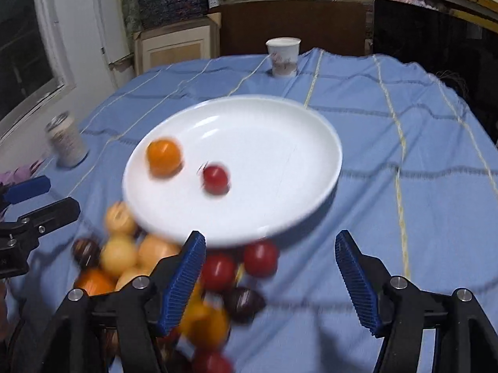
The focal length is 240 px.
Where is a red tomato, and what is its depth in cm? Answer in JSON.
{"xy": [260, 255], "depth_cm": 18.4}
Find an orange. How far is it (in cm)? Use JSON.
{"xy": [163, 152], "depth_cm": 26.4}
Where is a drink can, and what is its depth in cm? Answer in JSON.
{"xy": [65, 138], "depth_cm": 30.0}
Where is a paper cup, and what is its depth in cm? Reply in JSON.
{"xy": [281, 49], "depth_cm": 46.3}
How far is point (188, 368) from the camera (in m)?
0.120
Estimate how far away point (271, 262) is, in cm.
18.5
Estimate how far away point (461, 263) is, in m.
0.170
